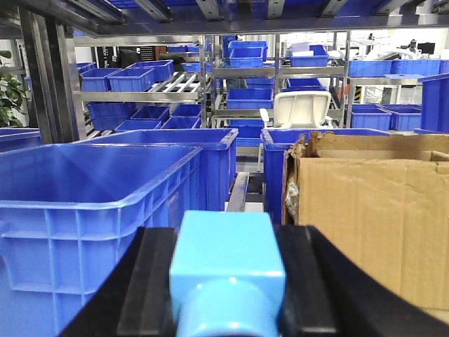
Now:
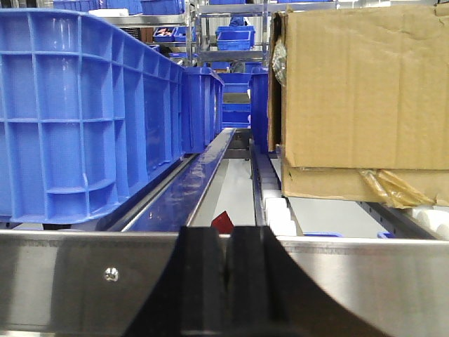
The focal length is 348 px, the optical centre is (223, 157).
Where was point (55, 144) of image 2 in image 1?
hidden
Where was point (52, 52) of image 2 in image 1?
[95, 238]
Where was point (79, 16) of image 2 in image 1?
[119, 208]
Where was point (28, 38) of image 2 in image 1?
[74, 225]
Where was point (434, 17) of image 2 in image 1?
[435, 174]
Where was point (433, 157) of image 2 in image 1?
[434, 296]
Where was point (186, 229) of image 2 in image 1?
on the gripper
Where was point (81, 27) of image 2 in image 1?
[120, 216]
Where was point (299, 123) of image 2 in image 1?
hidden
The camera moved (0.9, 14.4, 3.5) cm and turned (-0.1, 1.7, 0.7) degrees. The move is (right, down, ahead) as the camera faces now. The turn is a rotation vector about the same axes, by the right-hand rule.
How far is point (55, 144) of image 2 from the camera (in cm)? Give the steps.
In image 1: hidden, so can't triangulate
Estimated depth ≈ 27.3 cm
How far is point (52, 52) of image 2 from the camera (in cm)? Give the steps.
In image 1: (95, 238)
Lens distortion: small
With the camera's turn undone = (95, 238) rotated by (0.1, -1.7, -0.7) degrees = (84, 240)
Disparity in y = 240 − 52 = 188 px
Pixels from centre = 240 − 157 = 83 px
Depth = (focal length × move down − pixels from centre × move ahead) ÷ disparity = (348 × 14.4 − 83 × 3.5) ÷ 188 = (5011.2 − 290.5) ÷ 188 = 4720.7 ÷ 188 = 25.1 cm
